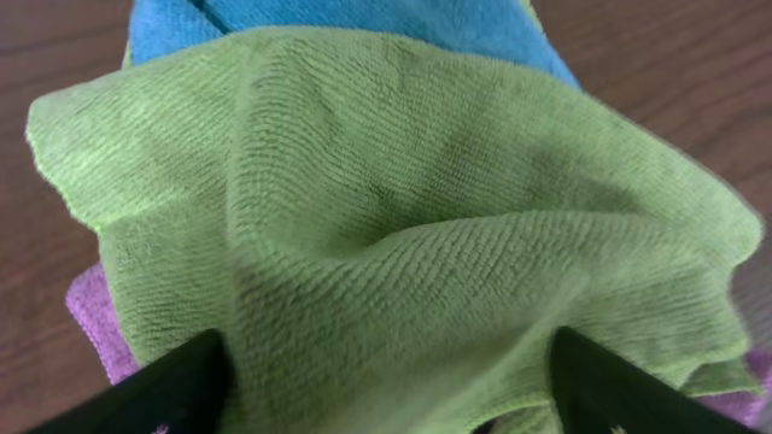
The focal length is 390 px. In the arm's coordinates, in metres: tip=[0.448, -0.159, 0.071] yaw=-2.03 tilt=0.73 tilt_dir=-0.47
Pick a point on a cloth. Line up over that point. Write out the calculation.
Cloth: at (350, 205)
Spot straight below the gripper: (381, 358)
Error right in the image ≈ -0.008 m
Error up in the image ≈ 0.037 m
Image right, in the arm's axes = (cos(yaw), sin(yaw)) = (cos(-2.03), sin(-2.03)) = (-0.443, -0.896)
Image up, in the arm's axes = (-sin(yaw), cos(yaw)) = (0.896, -0.443)
Move = error right × image right + error up × image up = -0.008 × (-0.443, -0.896) + 0.037 × (0.896, -0.443) = (0.037, -0.009) m
New position = tip + move = (0.448, -0.159) + (0.037, -0.009) = (0.485, -0.168) m
Distance to move = √(0.037² + (-0.009)²) = 0.038 m
Lined up to begin with (within 0.02 m)? 0.038 ≥ 0.02, so no
